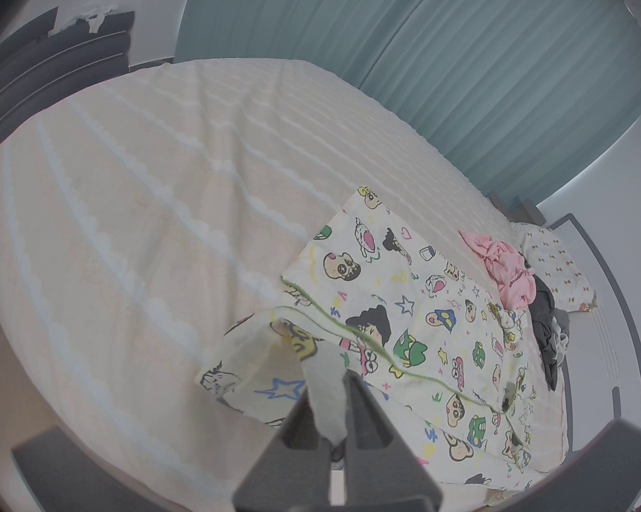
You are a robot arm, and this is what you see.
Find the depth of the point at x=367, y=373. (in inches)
6.2
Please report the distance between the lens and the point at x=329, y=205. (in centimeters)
27.3
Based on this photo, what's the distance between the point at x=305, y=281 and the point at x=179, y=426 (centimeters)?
15.2
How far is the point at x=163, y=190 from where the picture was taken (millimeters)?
175
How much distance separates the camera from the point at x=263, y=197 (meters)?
0.232
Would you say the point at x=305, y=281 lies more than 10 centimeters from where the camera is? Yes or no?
yes
